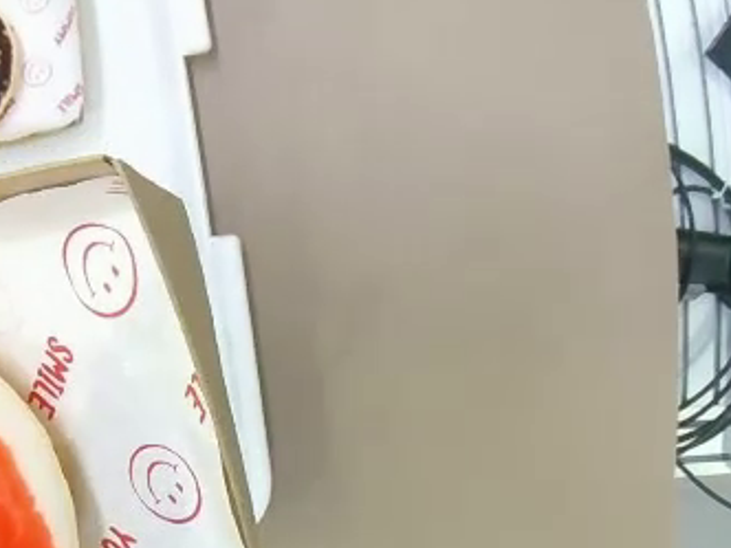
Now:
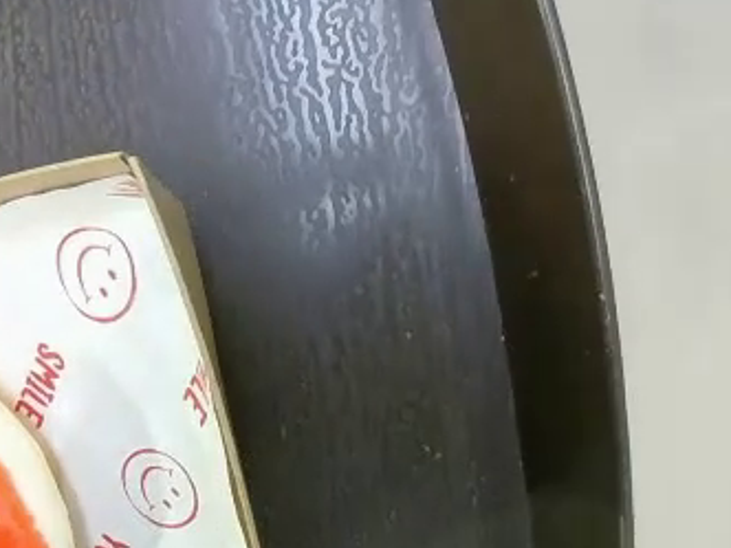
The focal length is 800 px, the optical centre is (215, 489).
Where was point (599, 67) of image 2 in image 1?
out of view
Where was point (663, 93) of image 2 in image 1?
out of view
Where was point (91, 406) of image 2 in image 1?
moved
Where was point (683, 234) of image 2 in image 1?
out of view
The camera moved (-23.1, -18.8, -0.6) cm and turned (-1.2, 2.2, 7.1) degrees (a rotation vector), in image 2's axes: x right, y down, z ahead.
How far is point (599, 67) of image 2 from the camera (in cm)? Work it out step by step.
Match in image 1: out of view, so can't triangulate
Estimated depth ≈ 32.1 cm
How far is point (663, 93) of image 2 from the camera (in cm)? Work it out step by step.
Match in image 1: out of view, so can't triangulate
Estimated depth ≈ 32.1 cm
